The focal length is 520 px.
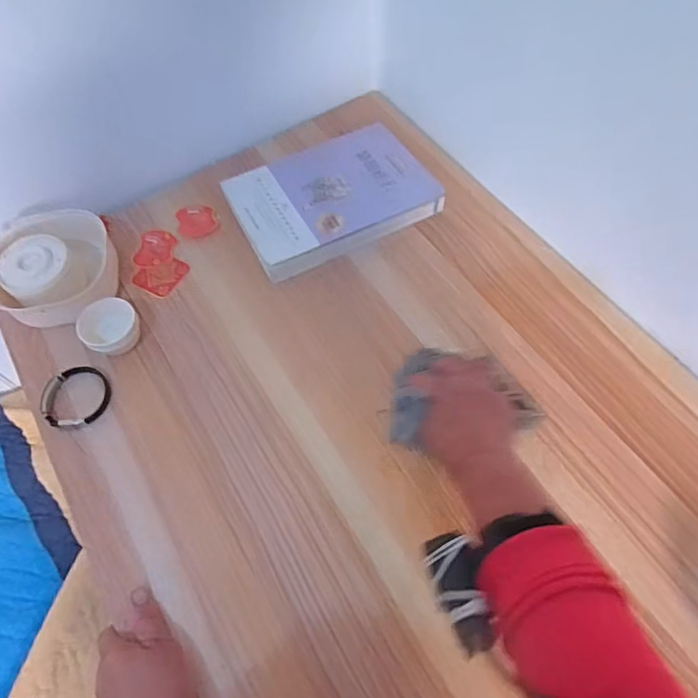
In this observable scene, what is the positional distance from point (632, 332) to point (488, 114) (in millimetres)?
385

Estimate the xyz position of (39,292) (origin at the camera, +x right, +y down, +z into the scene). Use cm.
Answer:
(-34.5, -6.3, 57.7)

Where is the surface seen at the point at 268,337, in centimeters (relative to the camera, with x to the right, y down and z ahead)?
(-9.0, -1.3, 58.1)

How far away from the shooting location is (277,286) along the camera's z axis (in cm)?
61.6

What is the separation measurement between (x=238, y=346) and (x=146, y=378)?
105 mm

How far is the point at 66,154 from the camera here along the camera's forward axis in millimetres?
713

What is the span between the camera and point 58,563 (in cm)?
73.3

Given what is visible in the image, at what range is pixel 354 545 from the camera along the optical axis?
0.47m

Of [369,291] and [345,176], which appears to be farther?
[345,176]

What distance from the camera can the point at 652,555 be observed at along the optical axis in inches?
18.01

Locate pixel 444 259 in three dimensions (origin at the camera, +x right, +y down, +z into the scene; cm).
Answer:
(11.4, -10.8, 62.3)

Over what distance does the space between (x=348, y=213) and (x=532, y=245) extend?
22.7 cm

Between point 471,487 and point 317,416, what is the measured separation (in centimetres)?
18.7

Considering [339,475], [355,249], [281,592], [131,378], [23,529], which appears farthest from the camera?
[23,529]

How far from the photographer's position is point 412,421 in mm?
510

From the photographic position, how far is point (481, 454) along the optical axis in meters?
0.42

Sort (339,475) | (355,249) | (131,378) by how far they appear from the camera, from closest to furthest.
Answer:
(339,475)
(131,378)
(355,249)

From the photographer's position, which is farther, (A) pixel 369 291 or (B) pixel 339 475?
(A) pixel 369 291

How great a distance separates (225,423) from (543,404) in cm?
32.9

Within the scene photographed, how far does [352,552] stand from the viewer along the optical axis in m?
0.47

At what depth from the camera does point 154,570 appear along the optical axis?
46.9 cm

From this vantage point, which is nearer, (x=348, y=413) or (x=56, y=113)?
(x=348, y=413)

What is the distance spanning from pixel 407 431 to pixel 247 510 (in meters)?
0.17
